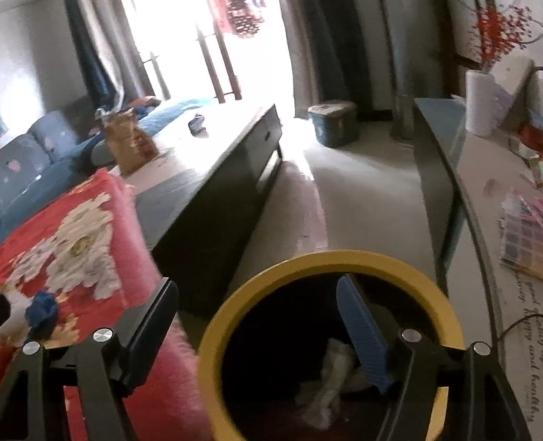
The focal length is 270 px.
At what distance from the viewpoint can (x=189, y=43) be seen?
6.777 ft

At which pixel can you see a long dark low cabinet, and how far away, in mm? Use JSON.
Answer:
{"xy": [219, 197], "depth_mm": 881}

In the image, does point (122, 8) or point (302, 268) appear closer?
point (302, 268)

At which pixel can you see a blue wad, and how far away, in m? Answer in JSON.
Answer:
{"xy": [42, 310], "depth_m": 0.233}

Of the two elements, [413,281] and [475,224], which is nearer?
[413,281]

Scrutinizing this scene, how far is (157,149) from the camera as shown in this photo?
1.11 metres

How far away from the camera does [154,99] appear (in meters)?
2.21

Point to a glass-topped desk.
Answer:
[477,259]

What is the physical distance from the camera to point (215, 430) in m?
0.18

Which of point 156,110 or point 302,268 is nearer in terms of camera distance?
point 302,268

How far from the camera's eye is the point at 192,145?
107.6 cm

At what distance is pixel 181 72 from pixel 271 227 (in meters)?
2.06

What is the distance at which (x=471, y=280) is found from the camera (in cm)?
40.8

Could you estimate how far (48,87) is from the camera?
6.819 feet

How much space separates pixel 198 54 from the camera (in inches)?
83.78

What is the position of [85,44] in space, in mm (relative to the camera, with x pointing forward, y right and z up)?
(1783, -1858, 1795)

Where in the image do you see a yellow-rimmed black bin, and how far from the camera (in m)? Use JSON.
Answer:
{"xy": [341, 260], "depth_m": 0.320}

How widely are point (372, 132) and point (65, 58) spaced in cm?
358.4

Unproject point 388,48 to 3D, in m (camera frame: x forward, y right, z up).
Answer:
(1.293, 0.743, 1.050)

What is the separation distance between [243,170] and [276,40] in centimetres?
200.8

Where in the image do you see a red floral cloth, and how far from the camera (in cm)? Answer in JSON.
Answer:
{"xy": [93, 218], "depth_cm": 41.1}

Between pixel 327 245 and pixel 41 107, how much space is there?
3.39 m
